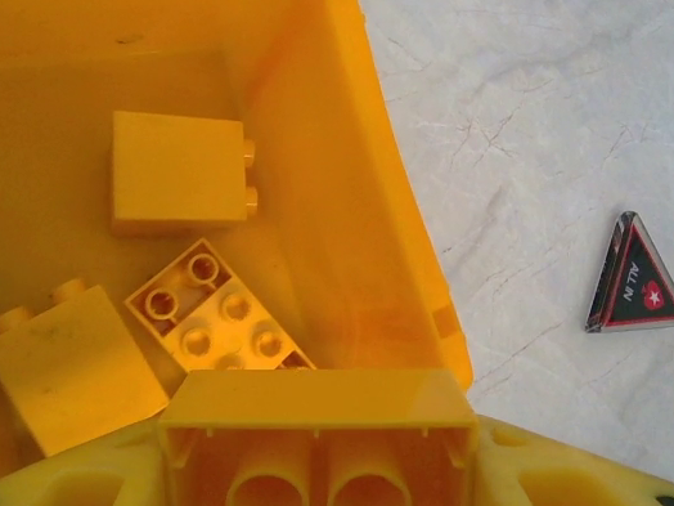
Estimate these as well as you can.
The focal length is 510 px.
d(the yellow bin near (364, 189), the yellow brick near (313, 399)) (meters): 0.065
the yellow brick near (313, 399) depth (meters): 0.080
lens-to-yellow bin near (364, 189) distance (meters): 0.130
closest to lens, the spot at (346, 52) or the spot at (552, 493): spot at (552, 493)
